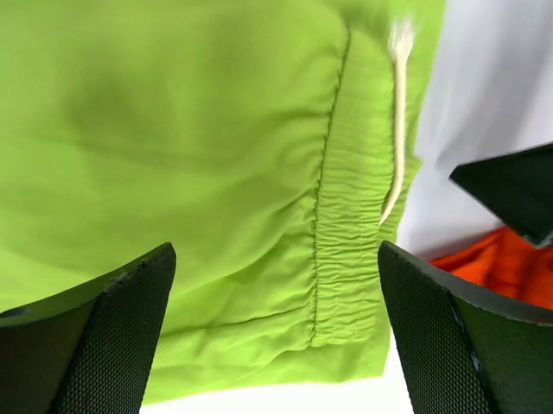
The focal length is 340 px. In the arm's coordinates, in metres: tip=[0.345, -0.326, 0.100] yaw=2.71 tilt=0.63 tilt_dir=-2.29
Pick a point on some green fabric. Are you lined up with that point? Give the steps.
Green fabric: pixel (219, 128)
Spot straight below the gripper: (258, 214)
Gap right in the picture: about -0.020 m
Gap up in the picture: about 0.050 m
Picture right, in the arm's axes = (cos(yaw), sin(yaw)) = (cos(2.71), sin(2.71)) = (-0.908, 0.418)
Picture up, in the arm's axes = (-sin(yaw), cos(yaw)) = (-0.418, -0.908)
Move = gap right * picture right + gap up * picture up = -0.020 * (-0.908, 0.418) + 0.050 * (-0.418, -0.908) = (-0.003, -0.054) m
New position = tip + move = (0.345, -0.326) + (-0.003, -0.054) = (0.342, -0.380) m
Length of the move = sqrt((-0.003)^2 + (-0.054)^2) = 0.054 m
Lined up (within 0.02 m)? 0.054 >= 0.02, so no
